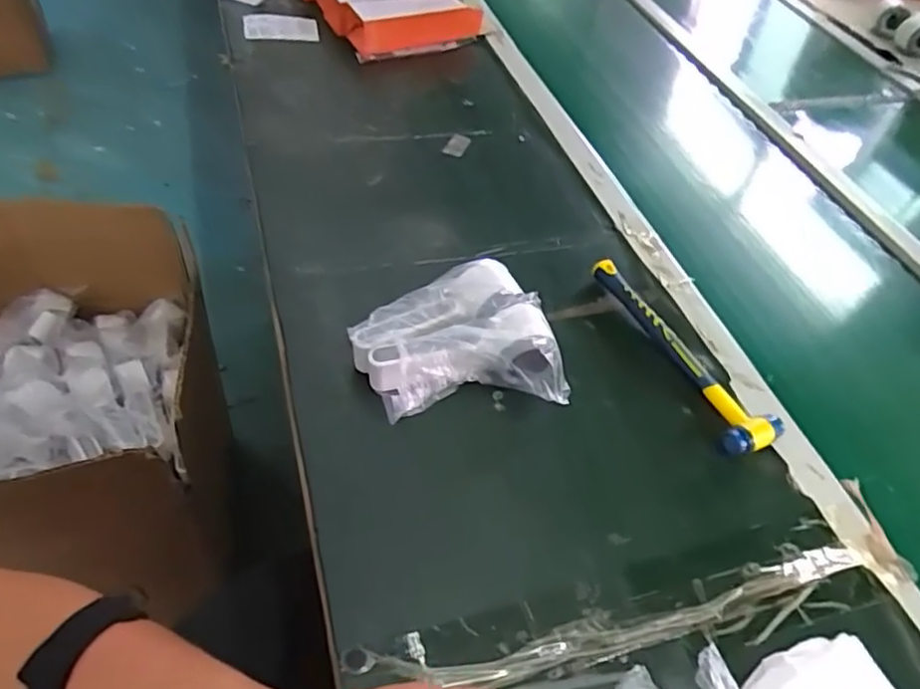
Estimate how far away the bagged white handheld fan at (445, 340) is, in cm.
59.1
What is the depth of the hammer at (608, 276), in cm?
62.6
